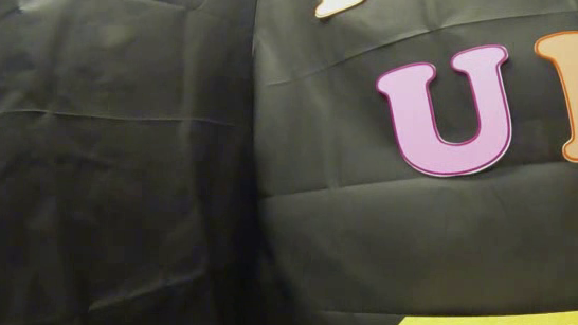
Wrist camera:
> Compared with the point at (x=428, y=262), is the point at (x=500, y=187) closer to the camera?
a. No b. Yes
b
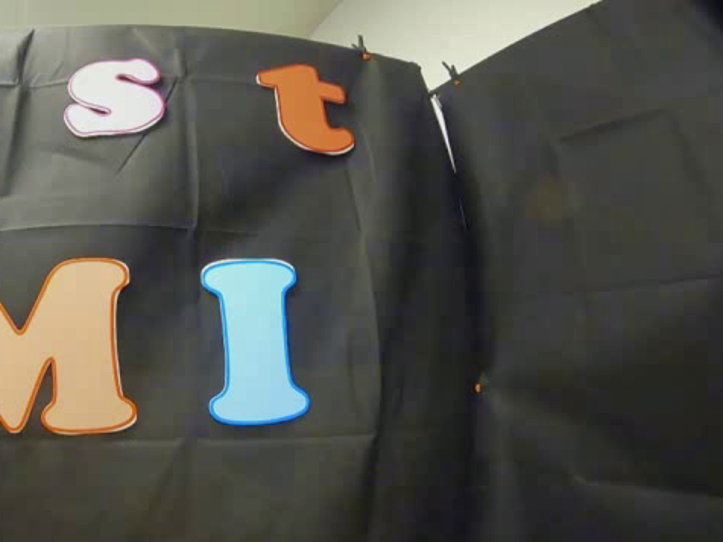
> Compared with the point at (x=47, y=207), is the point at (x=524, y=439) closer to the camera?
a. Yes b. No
b
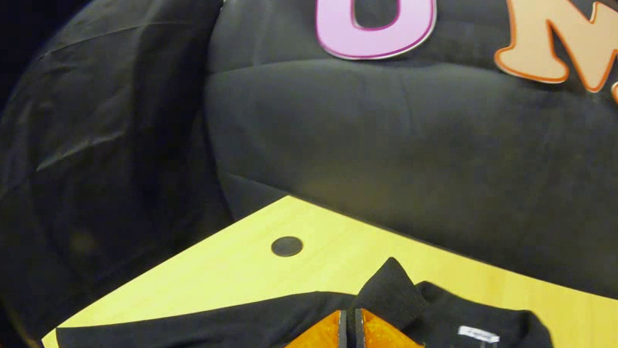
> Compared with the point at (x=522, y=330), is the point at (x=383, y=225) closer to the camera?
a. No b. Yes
a
